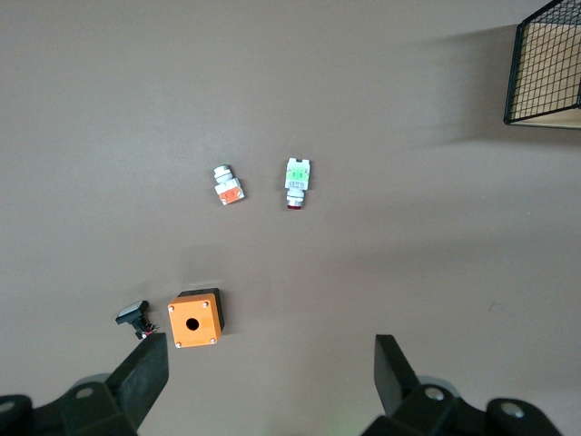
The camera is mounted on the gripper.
- estimated depth of pixel 19,331 (cm): 65.1
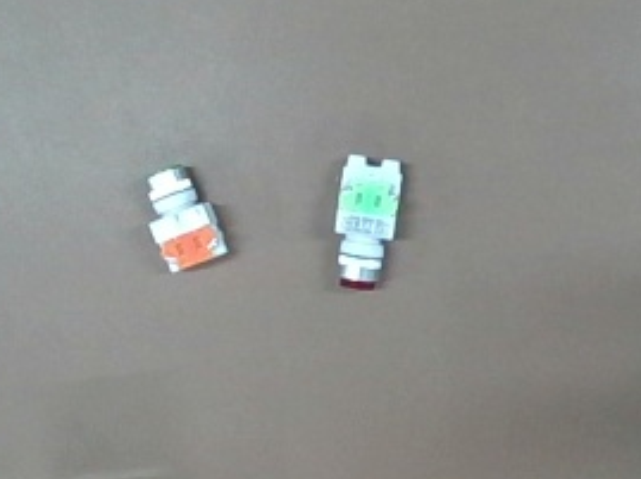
- estimated depth of pixel 208,396 (cm): 62.3
